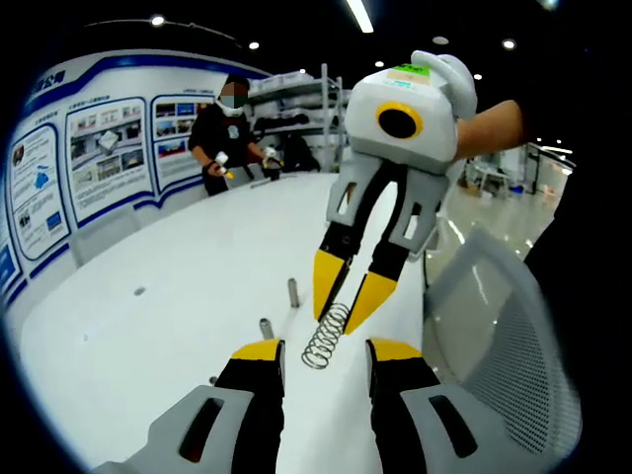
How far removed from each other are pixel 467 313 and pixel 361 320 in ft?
0.764

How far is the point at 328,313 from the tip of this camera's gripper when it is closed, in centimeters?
2.9

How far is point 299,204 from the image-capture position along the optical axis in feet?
2.954

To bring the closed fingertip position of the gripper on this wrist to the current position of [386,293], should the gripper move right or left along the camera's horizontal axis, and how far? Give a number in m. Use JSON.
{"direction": "right", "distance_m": 0.037}

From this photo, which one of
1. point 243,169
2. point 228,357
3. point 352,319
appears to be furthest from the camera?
point 243,169

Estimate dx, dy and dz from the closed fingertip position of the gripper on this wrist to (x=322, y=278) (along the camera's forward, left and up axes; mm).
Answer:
(22, 3, 34)

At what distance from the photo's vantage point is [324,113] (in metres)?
1.864

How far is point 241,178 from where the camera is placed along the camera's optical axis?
1.476m

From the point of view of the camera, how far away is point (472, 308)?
0.241 metres

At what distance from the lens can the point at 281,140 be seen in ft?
9.546

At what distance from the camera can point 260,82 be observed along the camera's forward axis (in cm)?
208.5

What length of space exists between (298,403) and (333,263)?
19.2cm

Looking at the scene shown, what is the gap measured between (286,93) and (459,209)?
330.5 cm

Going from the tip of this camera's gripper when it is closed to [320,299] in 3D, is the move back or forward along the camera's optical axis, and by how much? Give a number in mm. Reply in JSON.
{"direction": "forward", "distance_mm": 21}

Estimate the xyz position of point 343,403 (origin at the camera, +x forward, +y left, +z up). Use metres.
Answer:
(0.194, -0.025, -0.192)

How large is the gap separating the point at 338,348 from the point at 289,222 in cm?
50.5

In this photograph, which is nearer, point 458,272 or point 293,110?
point 458,272

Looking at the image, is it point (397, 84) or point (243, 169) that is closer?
point (397, 84)

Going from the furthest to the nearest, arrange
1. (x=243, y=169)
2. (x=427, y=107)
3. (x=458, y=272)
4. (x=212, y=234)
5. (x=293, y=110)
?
(x=293, y=110) → (x=243, y=169) → (x=212, y=234) → (x=458, y=272) → (x=427, y=107)

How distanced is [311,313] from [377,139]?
0.290m

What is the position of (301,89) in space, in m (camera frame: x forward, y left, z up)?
(2.067, 0.247, 1.871)

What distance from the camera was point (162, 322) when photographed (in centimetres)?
29.1

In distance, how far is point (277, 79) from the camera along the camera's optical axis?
2024 millimetres

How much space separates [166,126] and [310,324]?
2.483 meters

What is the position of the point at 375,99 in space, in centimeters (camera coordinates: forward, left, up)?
(9.2, -2.9, 7.7)

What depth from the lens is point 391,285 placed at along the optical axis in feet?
0.409

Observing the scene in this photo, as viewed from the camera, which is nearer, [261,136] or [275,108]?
[261,136]
